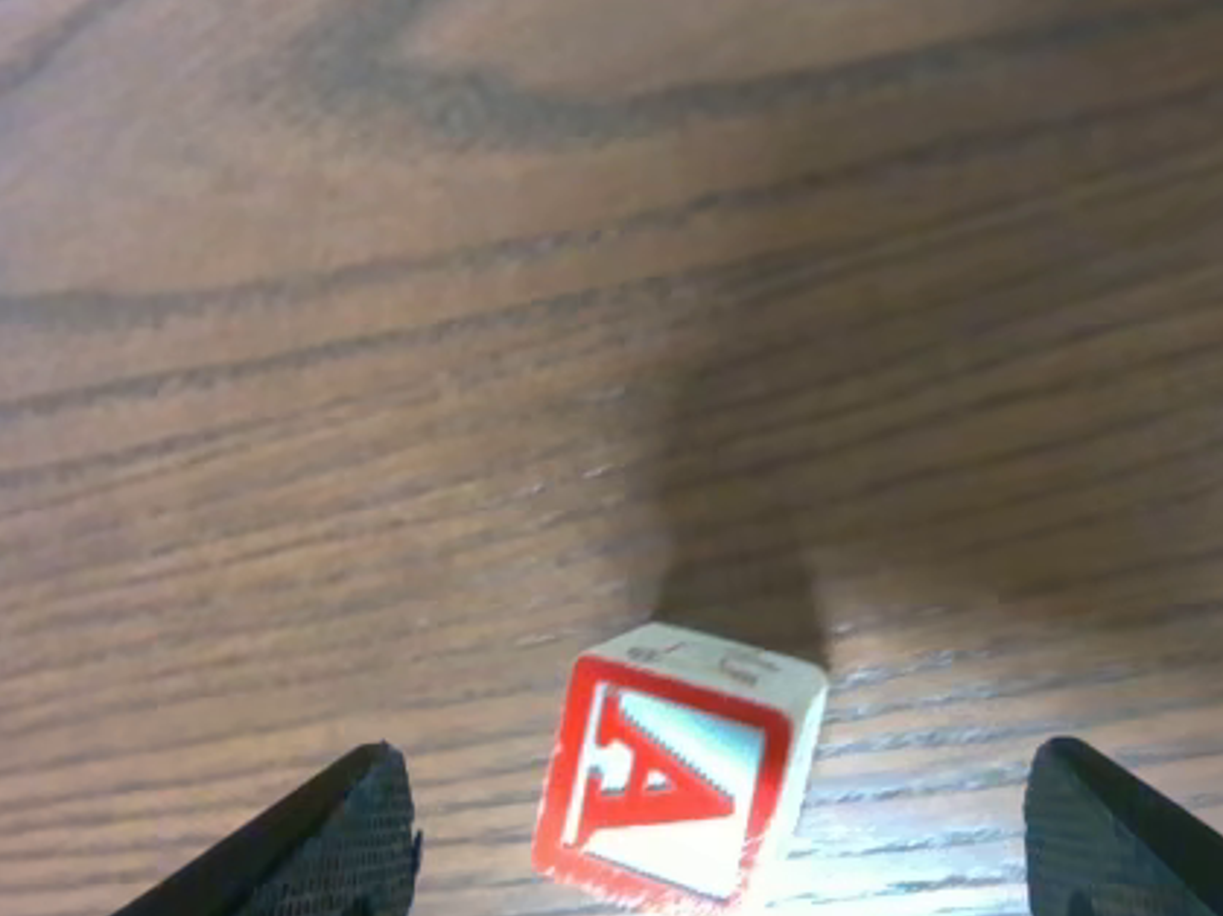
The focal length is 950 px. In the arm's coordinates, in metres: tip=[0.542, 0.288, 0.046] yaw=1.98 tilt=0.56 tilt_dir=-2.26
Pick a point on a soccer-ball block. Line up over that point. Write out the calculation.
Soccer-ball block: pixel (681, 754)
Where the gripper would land: (755, 769)
Error right in the image ≈ -0.009 m
Error up in the image ≈ 0.002 m
Image right, in the arm's axes = (cos(yaw), sin(yaw)) = (cos(1.98), sin(1.98)) = (-0.398, 0.917)
Image up, in the arm's axes = (-sin(yaw), cos(yaw)) = (-0.917, -0.398)
Move = error right × image right + error up × image up = -0.009 × (-0.398, 0.917) + 0.002 × (-0.917, -0.398) = (0.002, -0.009) m
New position = tip + move = (0.542, 0.288) + (0.002, -0.009) = (0.544, 0.279) m
Distance to move = √(0.002² + (-0.009)²) = 0.009 m
Lined up to begin with (within 0.02 m)? 0.009 < 0.02, so yes
